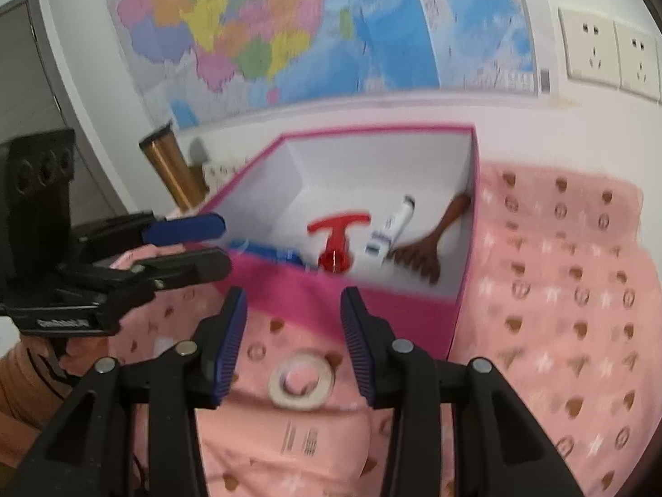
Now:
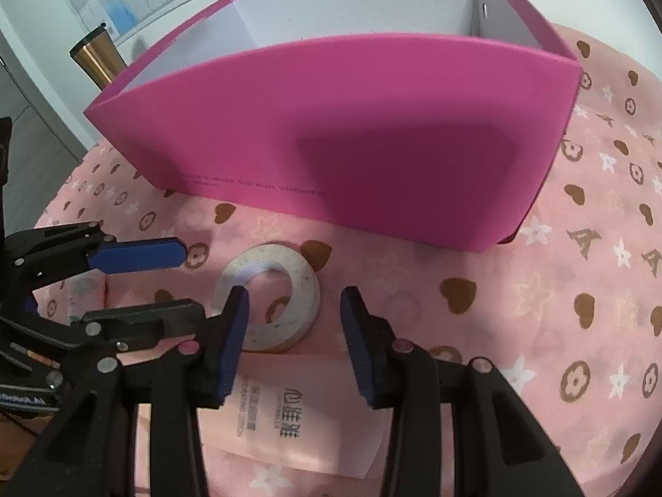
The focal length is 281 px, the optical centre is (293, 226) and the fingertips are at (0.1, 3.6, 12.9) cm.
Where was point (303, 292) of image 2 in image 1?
[324, 381]
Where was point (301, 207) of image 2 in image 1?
[327, 330]
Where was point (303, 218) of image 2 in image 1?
[328, 335]
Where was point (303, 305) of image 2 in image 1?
[324, 388]
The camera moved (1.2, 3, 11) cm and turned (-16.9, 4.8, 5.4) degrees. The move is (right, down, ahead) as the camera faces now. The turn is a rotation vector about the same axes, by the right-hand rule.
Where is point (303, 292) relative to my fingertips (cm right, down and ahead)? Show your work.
In image 1: (324, 381)
Lens distortion: too large to triangulate
Depth ≈ 13.2 cm
Right of the camera = (x - centre x) * depth / focal length = (303 - 293) * 13.2 / 281 = 0.5 cm
Down from the camera = (y - centre y) * depth / focal length = (292 - 226) * 13.2 / 281 = 3.1 cm
Offset = (right, down, depth) - fingertips = (0.5, 3.1, 13.2) - (0.1, 3.6, 12.9) = (0.4, -0.5, 0.3) cm
Between the fingers? yes
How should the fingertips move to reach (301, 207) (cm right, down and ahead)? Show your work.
In image 1: (327, 330)
Lens distortion: too large to triangulate
Depth ≈ 15.8 cm
Right of the camera = (x - centre x) * depth / focal length = (301 - 293) * 15.8 / 281 = 0.4 cm
Down from the camera = (y - centre y) * depth / focal length = (207 - 226) * 15.8 / 281 = -1.1 cm
Offset = (right, down, depth) - fingertips = (0.4, -1.1, 15.8) - (0.1, 3.6, 12.9) = (0.3, -4.7, 2.9) cm
Between the fingers? no
